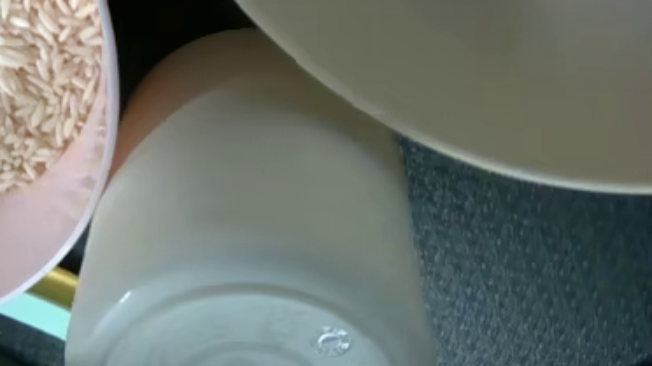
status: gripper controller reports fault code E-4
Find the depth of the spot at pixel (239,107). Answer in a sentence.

Its depth is about 10.3 centimeters.

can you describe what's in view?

a pale, translucent cup-like container lies in the middle with its base toward the bottom of the view. to the left is a clear-rimmed container holding rice, and a large smooth pale object with a curved edge fills the upper right. a dark textured surface shows behind them.

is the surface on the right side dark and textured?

yes, it's a dark surface with a bumpy texture.

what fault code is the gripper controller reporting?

fault code E-4

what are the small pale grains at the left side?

they look like grains of rice.

